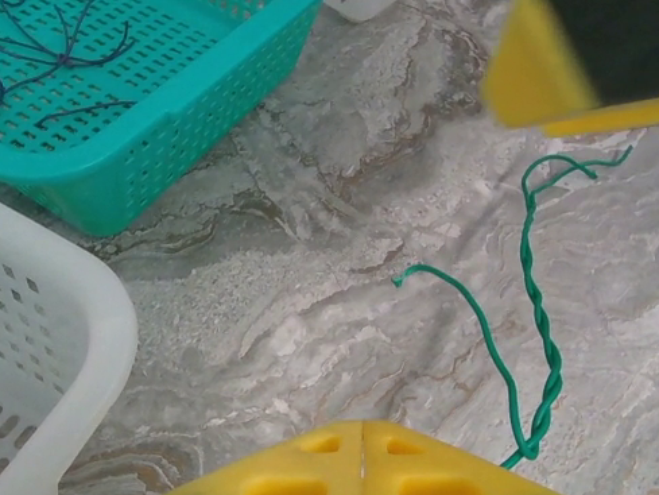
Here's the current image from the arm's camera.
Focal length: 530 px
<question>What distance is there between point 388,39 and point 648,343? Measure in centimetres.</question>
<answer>29.6 cm</answer>
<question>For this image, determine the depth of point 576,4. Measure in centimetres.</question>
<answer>11.7 cm</answer>
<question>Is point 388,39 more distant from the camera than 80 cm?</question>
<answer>no</answer>
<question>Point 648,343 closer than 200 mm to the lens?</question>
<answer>no</answer>
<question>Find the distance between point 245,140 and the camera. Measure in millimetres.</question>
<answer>354 mm</answer>
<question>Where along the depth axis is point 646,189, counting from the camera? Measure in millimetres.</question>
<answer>373 mm</answer>
